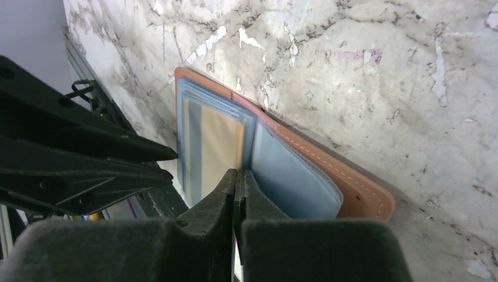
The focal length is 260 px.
Tell me the gap between the fingertips and the gold card at 214,153. [inches] Answer in JSON. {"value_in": 1.1}
Which direction, left or right, aligns the end effector with the empty blue pocket at 293,176? Answer in JSON. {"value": "right"}
